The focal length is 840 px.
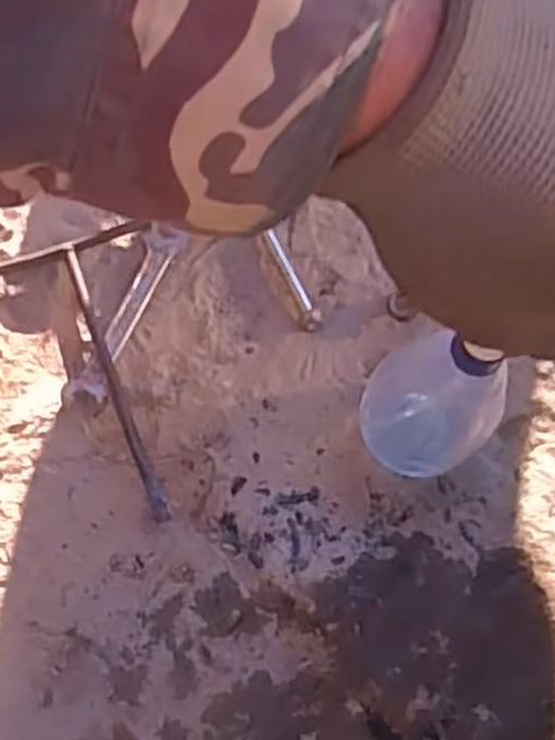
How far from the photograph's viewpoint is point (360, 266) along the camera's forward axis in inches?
26.99

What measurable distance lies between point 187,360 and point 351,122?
45.5cm

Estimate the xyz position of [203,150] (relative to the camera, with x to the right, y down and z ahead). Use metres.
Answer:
(-0.018, -0.049, 0.204)

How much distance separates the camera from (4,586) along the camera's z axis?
54.8 cm

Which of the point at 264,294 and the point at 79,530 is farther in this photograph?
the point at 264,294

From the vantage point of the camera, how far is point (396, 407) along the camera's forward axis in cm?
59.8

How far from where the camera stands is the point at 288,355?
65.0cm

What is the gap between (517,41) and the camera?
20.3 cm

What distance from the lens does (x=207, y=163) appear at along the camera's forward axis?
0.679 ft

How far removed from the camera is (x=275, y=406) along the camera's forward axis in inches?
24.77

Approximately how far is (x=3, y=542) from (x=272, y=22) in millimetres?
458

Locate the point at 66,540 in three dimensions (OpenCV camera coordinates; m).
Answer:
(-0.147, 0.119, 0.566)

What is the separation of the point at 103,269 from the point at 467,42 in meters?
0.51

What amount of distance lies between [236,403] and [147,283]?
120 mm

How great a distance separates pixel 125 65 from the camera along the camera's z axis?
193mm

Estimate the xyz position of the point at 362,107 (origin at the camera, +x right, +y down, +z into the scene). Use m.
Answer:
(0.017, -0.055, 0.198)

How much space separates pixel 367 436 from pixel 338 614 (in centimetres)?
12.9

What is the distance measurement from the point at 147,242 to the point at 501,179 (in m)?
0.50

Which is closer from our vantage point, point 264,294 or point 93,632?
point 93,632

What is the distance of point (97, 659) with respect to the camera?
20.93 inches
